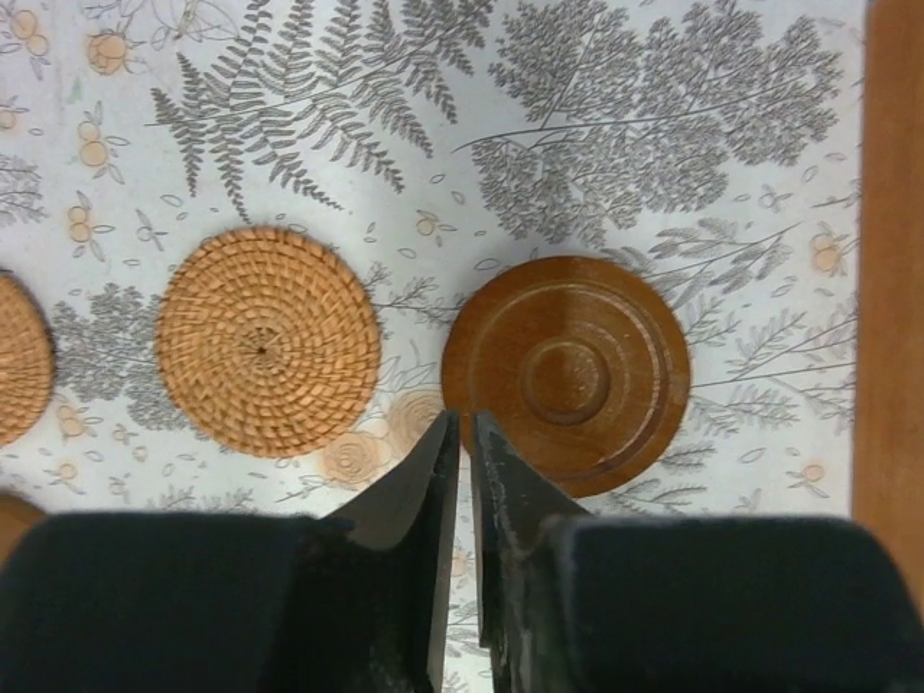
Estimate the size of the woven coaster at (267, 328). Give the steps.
Actual span ≈ 10.5 cm
Opposite edges: (162, 307), (376, 378)
Span in the image = sqrt((376 - 162)^2 + (378 - 307)^2) = 225 px
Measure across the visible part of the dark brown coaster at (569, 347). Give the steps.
Actual span ≈ 10.7 cm
Opposite edges: (458, 318), (680, 419)
Span in the image = sqrt((680 - 458)^2 + (419 - 318)^2) = 244 px
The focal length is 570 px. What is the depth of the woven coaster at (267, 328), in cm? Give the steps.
Depth = focal length * actual span / span in the image = 570 * 10.5 / 225 = 26.6 cm
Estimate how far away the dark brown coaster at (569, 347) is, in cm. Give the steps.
Depth = focal length * actual span / span in the image = 570 * 10.7 / 244 = 25.0 cm
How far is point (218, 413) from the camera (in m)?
0.27
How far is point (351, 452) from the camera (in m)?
0.27
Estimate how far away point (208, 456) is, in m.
0.28
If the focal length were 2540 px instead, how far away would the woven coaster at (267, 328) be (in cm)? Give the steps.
Depth = focal length * actual span / span in the image = 2540 * 10.5 / 225 = 118.5 cm
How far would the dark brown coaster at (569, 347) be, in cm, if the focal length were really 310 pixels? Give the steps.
Depth = focal length * actual span / span in the image = 310 * 10.7 / 244 = 13.6 cm
